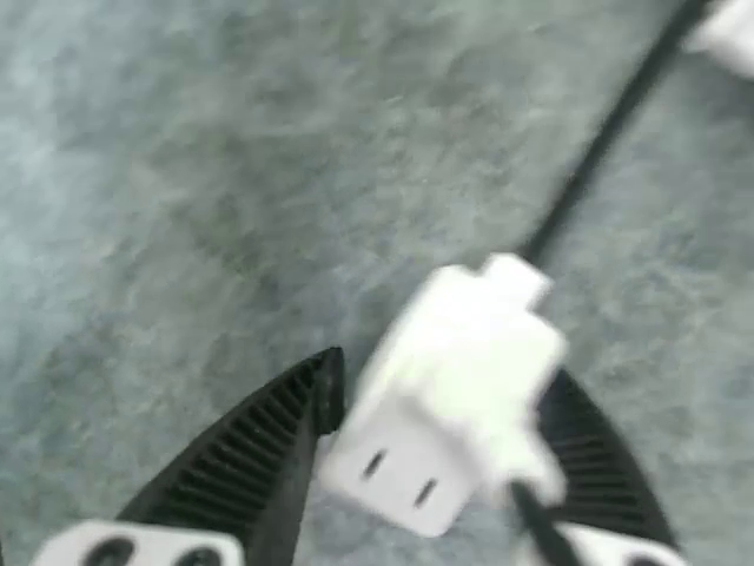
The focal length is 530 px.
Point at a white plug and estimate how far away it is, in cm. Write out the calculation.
Pixel: (438, 429)
Edge pixels: (417, 533), (536, 271)
Apparent span = sqrt((536 - 417)**2 + (533 - 271)**2) = 288 px
Real span ~ 5.7 cm
Depth = focal length * real span / apparent span = 530 * 5.7 / 288 = 10.5 cm
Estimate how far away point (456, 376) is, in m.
0.098
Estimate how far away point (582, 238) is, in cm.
11.4
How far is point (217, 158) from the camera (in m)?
0.115
